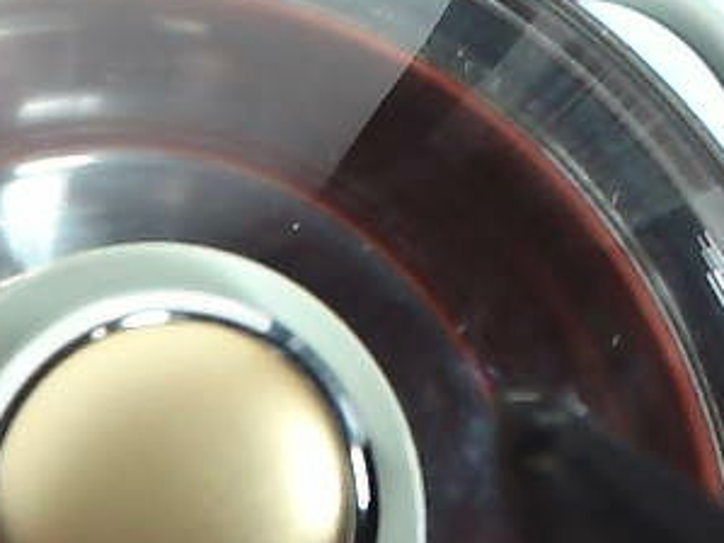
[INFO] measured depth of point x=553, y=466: 4.7 inches
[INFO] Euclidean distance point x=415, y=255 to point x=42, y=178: 3.0 inches
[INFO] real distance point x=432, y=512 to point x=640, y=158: 3.3 inches
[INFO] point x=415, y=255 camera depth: 8.8 inches
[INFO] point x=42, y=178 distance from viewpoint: 8.3 inches
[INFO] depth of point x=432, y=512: 9.3 inches
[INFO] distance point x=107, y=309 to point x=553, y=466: 2.0 inches
